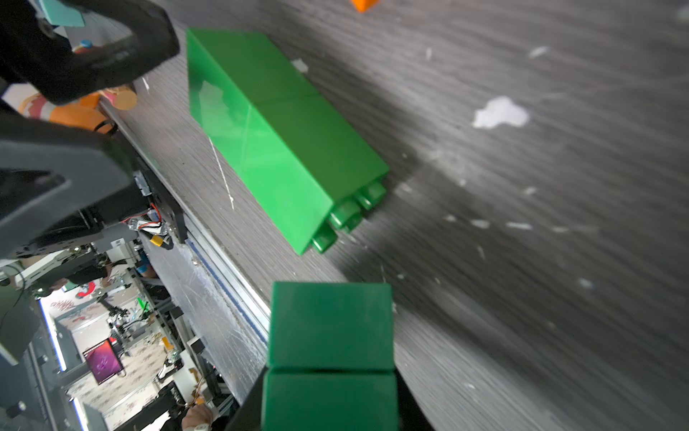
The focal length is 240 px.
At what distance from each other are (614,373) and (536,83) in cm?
7.3

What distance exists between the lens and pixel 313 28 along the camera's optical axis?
0.279ft

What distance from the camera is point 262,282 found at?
21.2 centimetres

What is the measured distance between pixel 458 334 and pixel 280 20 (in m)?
0.13

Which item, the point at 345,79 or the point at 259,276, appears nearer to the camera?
the point at 345,79

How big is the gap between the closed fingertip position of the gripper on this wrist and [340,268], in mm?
42

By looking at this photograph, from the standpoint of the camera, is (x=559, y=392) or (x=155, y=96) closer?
(x=559, y=392)

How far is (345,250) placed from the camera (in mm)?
120

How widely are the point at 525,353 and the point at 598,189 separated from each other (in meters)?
0.05

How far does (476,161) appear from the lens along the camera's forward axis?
0.07m

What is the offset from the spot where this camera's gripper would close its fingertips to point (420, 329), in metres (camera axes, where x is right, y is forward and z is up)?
(0.038, 0.011, 0.005)

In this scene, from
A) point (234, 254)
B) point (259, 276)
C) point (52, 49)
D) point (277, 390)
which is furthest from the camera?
point (234, 254)

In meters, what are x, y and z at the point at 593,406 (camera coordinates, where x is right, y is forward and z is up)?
(0.076, 0.070, -0.051)

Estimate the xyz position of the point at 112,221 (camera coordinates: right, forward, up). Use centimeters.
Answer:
(-27.9, 30.7, -0.4)

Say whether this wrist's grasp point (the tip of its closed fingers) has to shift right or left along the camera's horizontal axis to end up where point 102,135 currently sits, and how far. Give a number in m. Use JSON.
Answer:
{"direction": "left", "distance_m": 0.063}

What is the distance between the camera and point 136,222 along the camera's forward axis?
0.35 metres

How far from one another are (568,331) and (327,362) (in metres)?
0.07

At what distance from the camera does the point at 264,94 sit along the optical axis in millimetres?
81

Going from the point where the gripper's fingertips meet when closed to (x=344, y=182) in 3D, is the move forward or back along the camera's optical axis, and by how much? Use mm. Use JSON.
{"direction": "back", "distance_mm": 21}

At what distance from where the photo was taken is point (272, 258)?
181mm

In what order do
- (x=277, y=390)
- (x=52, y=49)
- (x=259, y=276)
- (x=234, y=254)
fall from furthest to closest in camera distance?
(x=234, y=254) → (x=259, y=276) → (x=52, y=49) → (x=277, y=390)

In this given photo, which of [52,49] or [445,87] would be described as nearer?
[445,87]

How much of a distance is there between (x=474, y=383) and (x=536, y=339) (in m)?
0.04

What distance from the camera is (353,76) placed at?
0.08 metres

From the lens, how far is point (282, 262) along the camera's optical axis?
0.17 m

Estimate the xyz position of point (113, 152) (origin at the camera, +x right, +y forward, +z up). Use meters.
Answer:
(-0.060, 0.067, 0.017)

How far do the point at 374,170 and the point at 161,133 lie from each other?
257mm
